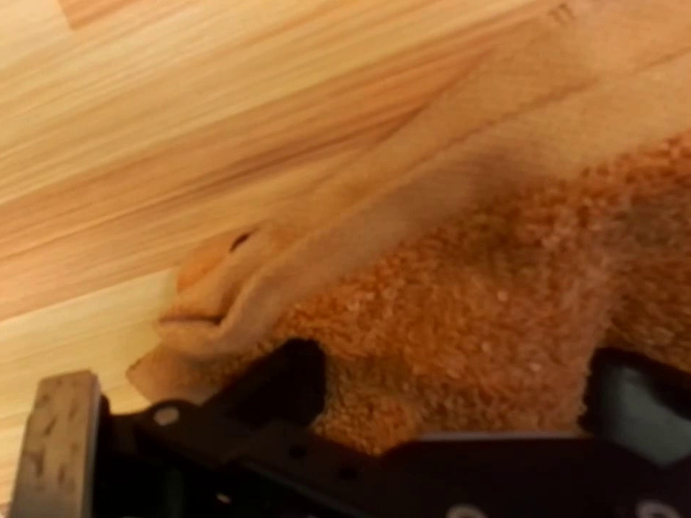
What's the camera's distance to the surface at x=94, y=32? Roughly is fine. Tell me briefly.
Looking through the camera, the surface at x=94, y=32 is about 0.12 meters away.

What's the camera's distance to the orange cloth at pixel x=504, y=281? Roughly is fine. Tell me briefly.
Looking through the camera, the orange cloth at pixel x=504, y=281 is about 0.12 meters away.

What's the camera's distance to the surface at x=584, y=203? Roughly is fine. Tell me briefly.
Looking through the camera, the surface at x=584, y=203 is about 0.11 meters away.

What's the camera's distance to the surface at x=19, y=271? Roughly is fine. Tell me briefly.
Looking through the camera, the surface at x=19, y=271 is about 0.14 meters away.

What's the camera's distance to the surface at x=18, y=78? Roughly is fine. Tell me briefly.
Looking through the camera, the surface at x=18, y=78 is about 0.13 meters away.

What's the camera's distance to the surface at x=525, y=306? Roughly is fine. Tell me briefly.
Looking through the camera, the surface at x=525, y=306 is about 0.12 meters away.

